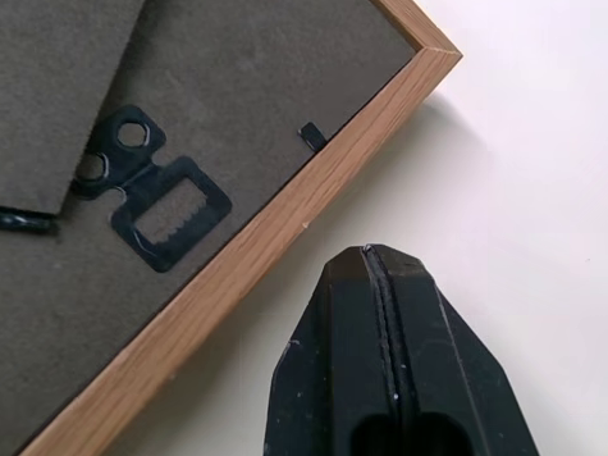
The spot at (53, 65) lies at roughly 4.0 inches from the camera.
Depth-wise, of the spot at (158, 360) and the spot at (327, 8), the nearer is the spot at (158, 360).
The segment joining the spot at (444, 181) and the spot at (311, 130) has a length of 2.0 inches.
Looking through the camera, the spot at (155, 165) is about 4.2 inches away.
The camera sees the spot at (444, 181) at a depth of 5.9 inches.
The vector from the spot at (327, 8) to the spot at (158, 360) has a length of 3.8 inches.
